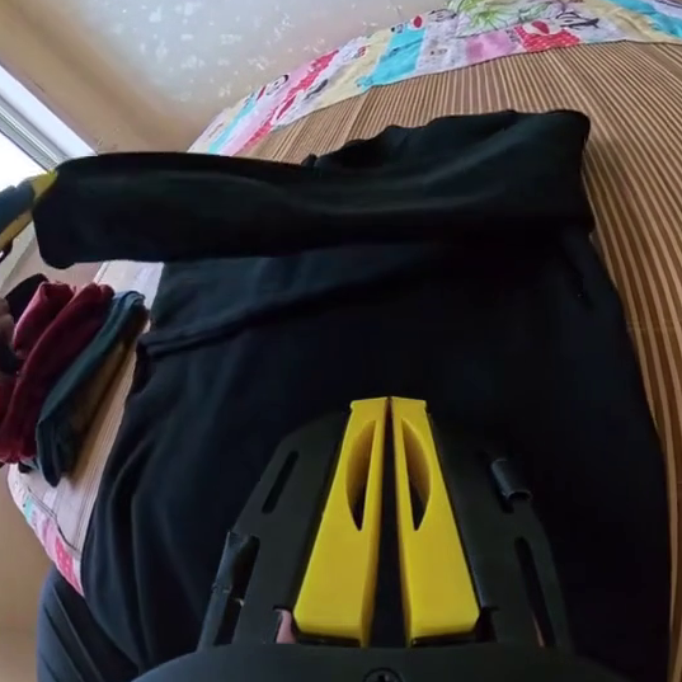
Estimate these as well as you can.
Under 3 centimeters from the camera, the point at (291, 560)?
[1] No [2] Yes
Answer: [1]
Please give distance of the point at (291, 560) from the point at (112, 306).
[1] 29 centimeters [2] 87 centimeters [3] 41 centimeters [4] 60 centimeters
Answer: [4]
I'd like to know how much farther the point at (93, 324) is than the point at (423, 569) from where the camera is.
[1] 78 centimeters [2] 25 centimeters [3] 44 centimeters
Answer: [3]
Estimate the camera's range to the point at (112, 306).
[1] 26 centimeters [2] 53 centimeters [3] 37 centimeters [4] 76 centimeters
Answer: [2]
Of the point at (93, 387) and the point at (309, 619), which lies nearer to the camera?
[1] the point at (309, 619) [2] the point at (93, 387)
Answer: [1]
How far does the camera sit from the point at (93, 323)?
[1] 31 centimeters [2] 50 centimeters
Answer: [2]
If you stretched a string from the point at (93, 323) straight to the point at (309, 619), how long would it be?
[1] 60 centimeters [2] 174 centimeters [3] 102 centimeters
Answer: [1]
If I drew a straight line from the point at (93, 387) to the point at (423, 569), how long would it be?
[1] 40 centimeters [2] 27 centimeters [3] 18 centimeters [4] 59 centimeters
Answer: [4]
